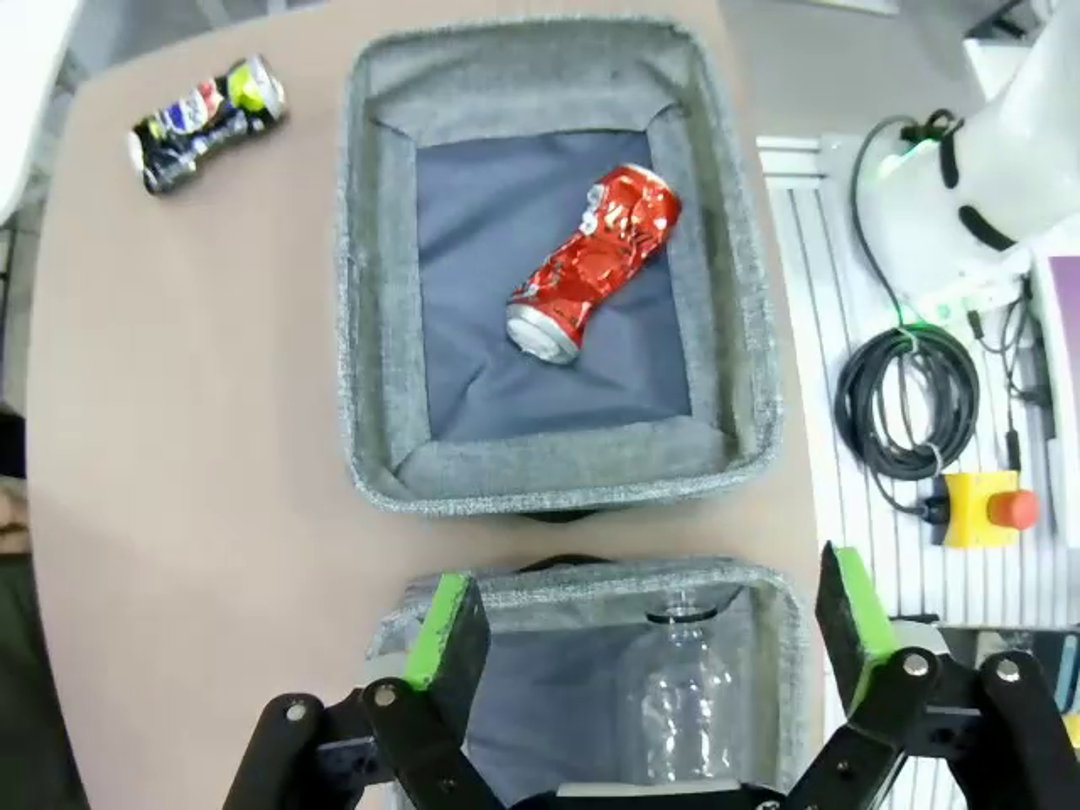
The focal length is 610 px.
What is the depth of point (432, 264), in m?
0.378
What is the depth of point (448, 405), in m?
0.368
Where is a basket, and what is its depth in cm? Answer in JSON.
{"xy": [380, 302], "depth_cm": 36.9}
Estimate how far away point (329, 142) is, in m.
0.399
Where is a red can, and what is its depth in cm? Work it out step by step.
Location: (591, 262)
Opposite edges: (525, 353), (658, 177)
Apparent size = √((658 − 525)² + (353 − 177)²) = 221 px
Actual size ≈ 13.2 cm
Depth = focal length × actual size ÷ apparent size = 610 × 13.2 ÷ 221 = 36.4 cm
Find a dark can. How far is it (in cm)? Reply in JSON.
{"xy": [208, 120], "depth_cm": 36.0}
